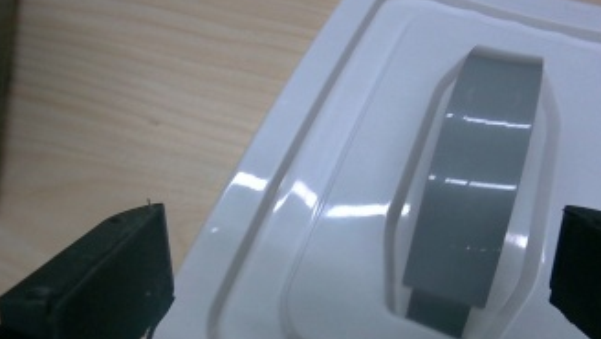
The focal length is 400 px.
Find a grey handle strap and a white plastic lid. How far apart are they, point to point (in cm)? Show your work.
Grey handle strap: at (475, 198), depth ≈ 11.4 cm
White plastic lid: at (449, 191), depth ≈ 11.6 cm
Gap in the image plane ≈ 0.7 cm
Depth gap = 11.6 − 11.4 = 0.2 cm
Straight-line distance = √(gap in the image plane² + depth gap²) = √(0.7² + 0.2²) = 0.7 cm
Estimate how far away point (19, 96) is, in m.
0.187
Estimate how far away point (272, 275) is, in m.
0.144
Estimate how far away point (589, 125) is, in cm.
17.4
